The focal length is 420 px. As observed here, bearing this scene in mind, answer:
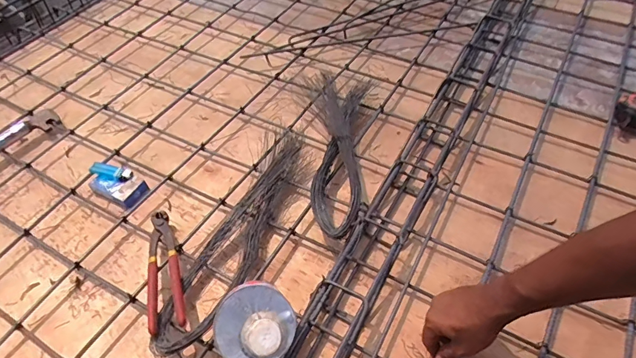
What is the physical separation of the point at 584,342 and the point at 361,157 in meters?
0.462

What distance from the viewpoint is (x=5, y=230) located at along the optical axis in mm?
787

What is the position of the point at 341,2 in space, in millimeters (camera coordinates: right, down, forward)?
(70, -531, 1247)

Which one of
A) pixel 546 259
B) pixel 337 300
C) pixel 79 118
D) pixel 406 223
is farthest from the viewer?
pixel 79 118

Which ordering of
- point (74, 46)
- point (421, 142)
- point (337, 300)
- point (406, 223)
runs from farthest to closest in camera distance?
point (74, 46), point (421, 142), point (406, 223), point (337, 300)

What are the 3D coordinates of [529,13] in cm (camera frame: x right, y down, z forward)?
(59.9, -46.9, 117.5)

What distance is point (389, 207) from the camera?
768 mm

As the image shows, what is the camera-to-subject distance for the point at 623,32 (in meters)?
1.071

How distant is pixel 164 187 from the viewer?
810mm

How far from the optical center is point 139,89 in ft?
3.380

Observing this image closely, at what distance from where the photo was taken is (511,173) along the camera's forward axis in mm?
793

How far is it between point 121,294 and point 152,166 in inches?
11.37

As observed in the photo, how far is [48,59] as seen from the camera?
111.4 cm

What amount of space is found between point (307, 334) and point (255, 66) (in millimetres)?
692

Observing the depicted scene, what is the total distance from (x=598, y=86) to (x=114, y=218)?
107.7cm

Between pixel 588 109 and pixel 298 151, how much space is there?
645 millimetres

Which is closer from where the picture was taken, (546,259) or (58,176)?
(546,259)

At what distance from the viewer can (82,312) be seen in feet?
2.195

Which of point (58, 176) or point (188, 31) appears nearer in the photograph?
point (58, 176)

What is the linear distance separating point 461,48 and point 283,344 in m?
0.840

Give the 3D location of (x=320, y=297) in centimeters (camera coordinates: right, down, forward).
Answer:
(0.3, 17.4, 61.1)

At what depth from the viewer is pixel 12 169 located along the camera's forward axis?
87.3cm

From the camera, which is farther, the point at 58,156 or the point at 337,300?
the point at 58,156
